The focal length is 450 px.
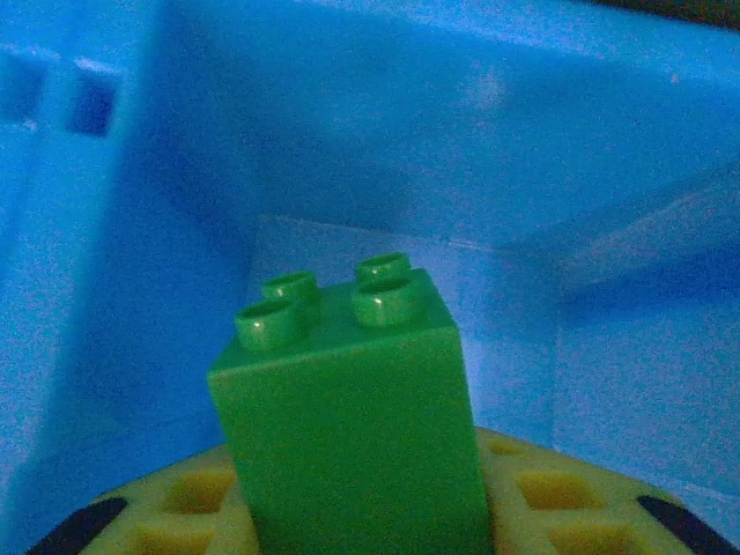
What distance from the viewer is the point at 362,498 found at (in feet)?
0.20

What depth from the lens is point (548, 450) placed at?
0.08 m

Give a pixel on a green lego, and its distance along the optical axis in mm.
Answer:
(353, 405), 56 mm

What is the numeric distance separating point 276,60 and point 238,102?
2.0cm

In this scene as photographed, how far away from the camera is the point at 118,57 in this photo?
0.07 meters

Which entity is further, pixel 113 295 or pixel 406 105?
pixel 406 105

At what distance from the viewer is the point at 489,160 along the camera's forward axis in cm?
11.8

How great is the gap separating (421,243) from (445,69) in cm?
9.8

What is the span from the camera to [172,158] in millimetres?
89

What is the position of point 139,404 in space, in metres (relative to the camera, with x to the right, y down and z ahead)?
(-0.048, 0.025, 0.092)

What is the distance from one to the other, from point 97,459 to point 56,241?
4.0 centimetres

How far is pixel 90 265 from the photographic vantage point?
0.219ft

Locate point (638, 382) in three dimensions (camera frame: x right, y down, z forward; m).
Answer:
(0.078, 0.029, 0.130)

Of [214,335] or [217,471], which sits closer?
[217,471]

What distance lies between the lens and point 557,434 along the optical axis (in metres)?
0.17

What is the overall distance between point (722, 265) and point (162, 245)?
5.06 inches

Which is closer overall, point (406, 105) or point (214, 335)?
point (406, 105)

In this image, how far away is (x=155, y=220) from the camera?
0.281 feet
